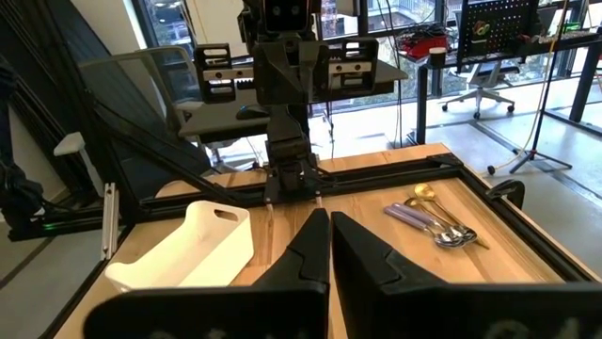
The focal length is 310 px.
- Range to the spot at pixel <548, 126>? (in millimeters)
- About 2794 millimeters
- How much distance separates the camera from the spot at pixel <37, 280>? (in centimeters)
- About 176.6 centimeters
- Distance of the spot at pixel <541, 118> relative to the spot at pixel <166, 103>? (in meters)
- About 2.694 meters
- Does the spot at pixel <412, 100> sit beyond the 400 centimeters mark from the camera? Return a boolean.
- False
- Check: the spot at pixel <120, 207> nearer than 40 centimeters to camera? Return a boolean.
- False
